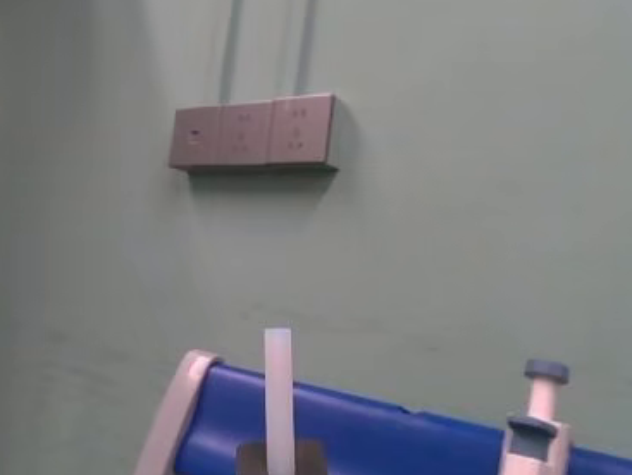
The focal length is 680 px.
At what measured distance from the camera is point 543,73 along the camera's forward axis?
2.458 feet

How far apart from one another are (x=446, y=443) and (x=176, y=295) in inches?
27.12

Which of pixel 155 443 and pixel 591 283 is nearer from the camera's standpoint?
pixel 155 443

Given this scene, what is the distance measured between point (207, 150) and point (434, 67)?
1.070 feet

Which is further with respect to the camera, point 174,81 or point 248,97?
point 174,81

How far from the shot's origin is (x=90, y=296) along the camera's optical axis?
3.520 feet

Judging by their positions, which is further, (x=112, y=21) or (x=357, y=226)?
(x=112, y=21)

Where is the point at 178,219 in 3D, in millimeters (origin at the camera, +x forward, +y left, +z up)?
(995, 206, 27)

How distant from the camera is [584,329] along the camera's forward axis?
27.08 inches

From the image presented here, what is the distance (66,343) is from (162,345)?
0.724 ft

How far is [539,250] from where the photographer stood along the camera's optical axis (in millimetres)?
721

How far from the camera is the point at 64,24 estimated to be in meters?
1.233

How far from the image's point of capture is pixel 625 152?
695 millimetres

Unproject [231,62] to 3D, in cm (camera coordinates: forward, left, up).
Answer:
(98.9, 12.6, 25.9)

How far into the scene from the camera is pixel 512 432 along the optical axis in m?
0.302

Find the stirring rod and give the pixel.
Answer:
[278, 401]

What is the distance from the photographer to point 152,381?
972 millimetres

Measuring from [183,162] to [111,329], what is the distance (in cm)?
29.4
